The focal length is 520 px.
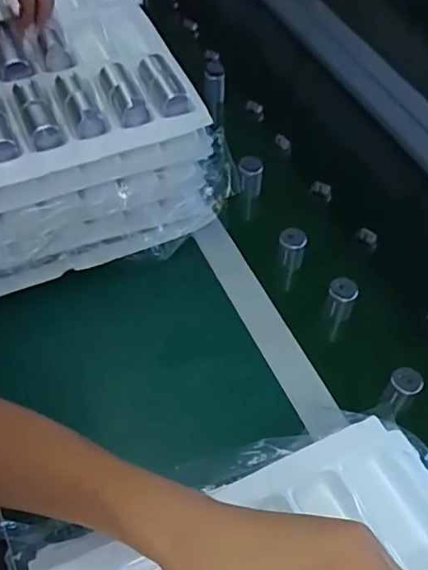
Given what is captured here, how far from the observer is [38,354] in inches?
23.69

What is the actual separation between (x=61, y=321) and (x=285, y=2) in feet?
3.24

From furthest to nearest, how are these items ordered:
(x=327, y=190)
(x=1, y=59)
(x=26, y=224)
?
(x=327, y=190) > (x=1, y=59) > (x=26, y=224)

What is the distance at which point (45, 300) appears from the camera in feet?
2.01

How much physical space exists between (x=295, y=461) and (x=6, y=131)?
430 mm

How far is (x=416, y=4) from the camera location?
56.80 inches

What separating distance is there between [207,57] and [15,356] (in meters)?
0.56

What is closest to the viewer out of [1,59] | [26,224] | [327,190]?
[26,224]

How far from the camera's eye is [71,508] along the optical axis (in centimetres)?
28.0

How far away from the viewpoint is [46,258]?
2.007ft

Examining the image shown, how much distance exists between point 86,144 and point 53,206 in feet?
0.23

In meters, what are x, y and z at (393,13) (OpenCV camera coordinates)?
(0.429, -0.598, 1.478)

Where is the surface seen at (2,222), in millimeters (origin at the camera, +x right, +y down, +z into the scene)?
(-212, -50, 565)

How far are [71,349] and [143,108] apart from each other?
26.1 cm

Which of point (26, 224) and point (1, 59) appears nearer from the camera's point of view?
point (26, 224)

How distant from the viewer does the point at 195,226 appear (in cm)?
65.9

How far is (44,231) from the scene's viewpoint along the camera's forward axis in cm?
59.3

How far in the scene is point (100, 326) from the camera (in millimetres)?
614

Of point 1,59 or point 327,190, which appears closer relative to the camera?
point 1,59

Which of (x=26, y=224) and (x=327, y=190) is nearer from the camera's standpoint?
(x=26, y=224)

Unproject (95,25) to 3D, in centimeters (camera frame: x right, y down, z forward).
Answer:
(-13.7, -27.6, 71.8)

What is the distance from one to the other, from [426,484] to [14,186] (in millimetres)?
453

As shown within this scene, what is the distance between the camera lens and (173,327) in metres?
0.62
